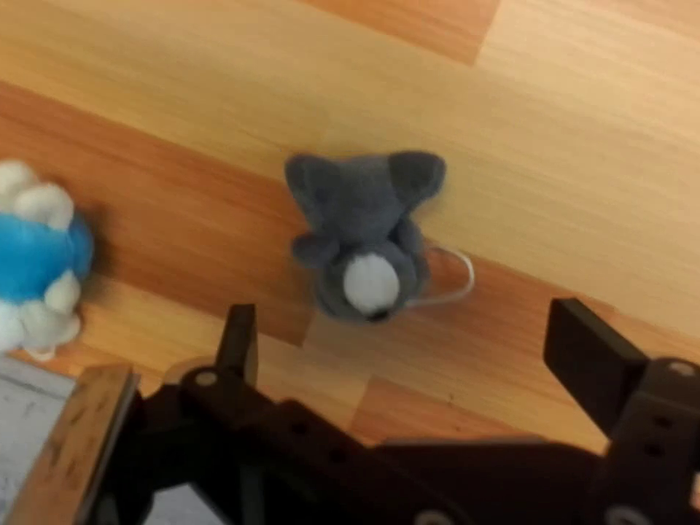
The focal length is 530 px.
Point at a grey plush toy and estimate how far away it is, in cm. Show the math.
Pixel: (361, 205)
Edges: (364, 155), (369, 322)
Apparent size = √((369 - 364)² + (322 - 155)²) = 167 px
Real size ≈ 5.7 cm
Distance from the camera = focal length × real size / apparent size = 530 × 5.7 / 167 = 18.1 cm
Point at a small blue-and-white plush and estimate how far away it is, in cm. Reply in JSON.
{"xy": [24, 255], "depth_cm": 18.7}
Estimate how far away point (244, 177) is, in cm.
20.8
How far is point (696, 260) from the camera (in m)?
0.20
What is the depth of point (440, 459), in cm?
9.2
